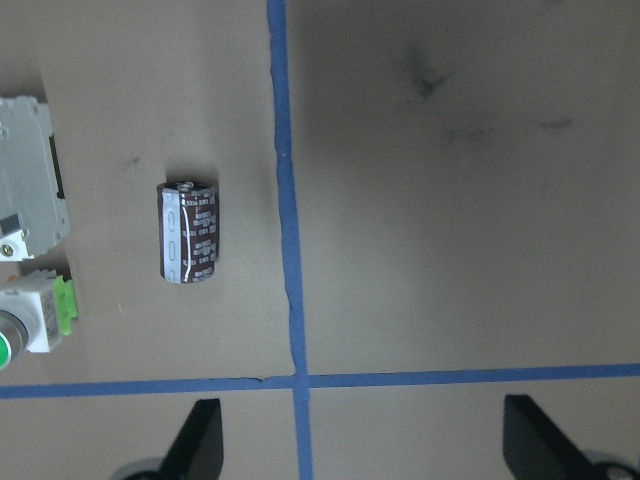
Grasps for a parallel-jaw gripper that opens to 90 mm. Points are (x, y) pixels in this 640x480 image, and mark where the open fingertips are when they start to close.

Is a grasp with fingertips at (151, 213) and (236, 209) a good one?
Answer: Yes

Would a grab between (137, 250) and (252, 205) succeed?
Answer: Yes

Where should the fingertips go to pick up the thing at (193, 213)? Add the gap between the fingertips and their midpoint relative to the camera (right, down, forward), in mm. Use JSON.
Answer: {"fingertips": [[151, 224], [238, 227]], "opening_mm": 50, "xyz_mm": [-74, -8, 265]}

